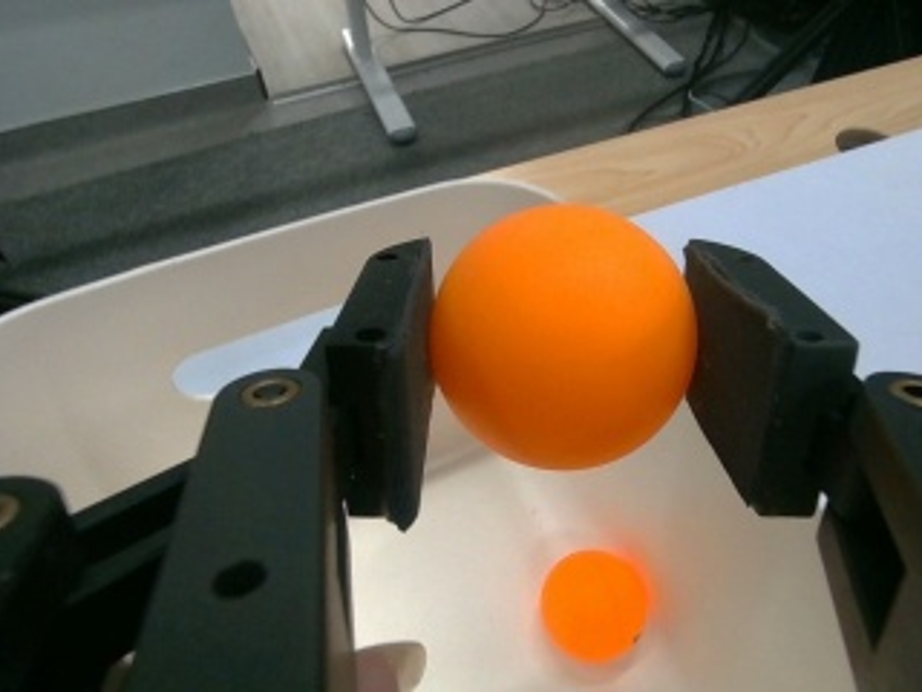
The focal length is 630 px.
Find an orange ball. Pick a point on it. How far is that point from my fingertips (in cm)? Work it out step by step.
Where the fingertips would meet: at (545, 319), depth ≈ 10.8 cm
Orange ball: at (592, 598), depth ≈ 24.0 cm
Ahead = object depth - fingertip depth = 24.0 - 10.8 = 13.2 cm
Right of the fingertips ≈ 2.4 cm
Down from the fingertips ≈ 10.2 cm
Distance = √(ahead² + right² + down²) = √(13.2² + 2.4² + 10.2²) = 16.9 cm
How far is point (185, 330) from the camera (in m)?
0.19
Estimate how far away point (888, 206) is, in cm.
41.5
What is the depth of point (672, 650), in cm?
24.3
